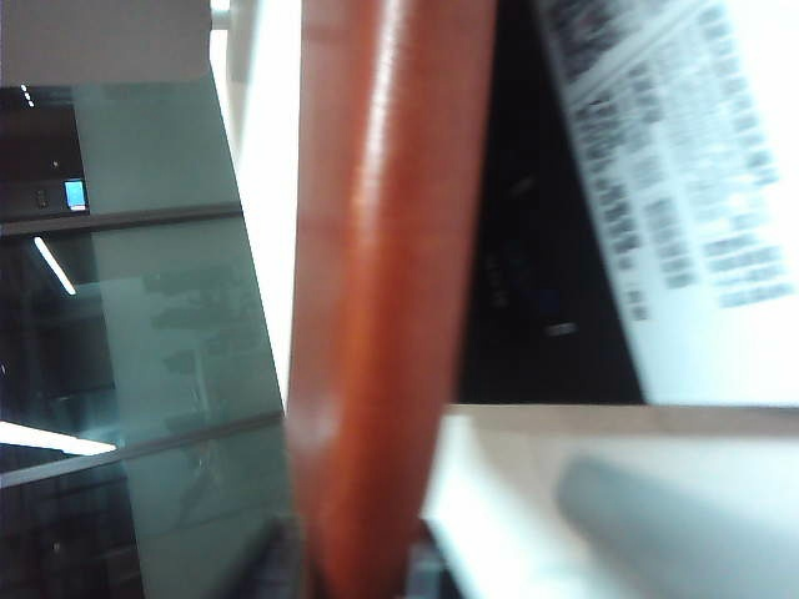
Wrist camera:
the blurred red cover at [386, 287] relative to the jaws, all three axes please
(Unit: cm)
0.5 cm to the right, 3.3 cm up and 2.0 cm forward, gripper frame.
